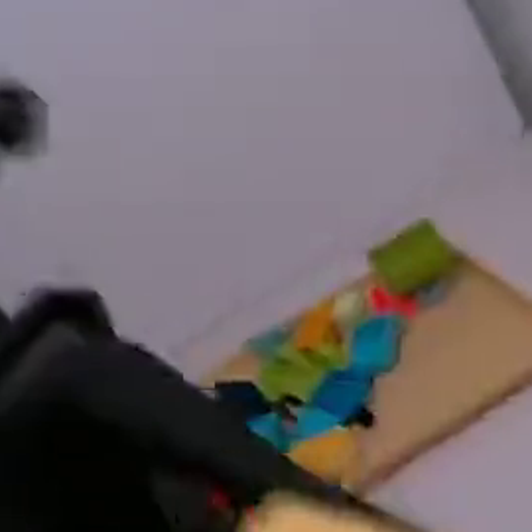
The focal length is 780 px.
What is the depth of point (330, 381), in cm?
57.9
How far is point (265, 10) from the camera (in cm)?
78.3
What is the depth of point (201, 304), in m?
0.867
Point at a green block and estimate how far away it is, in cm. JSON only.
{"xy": [412, 259], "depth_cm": 65.3}
